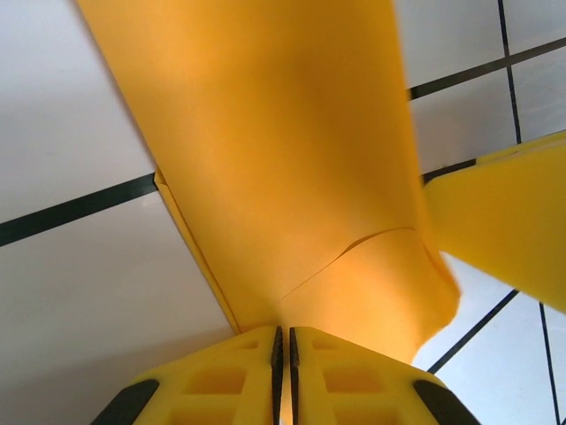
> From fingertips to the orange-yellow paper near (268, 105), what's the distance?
6.2cm
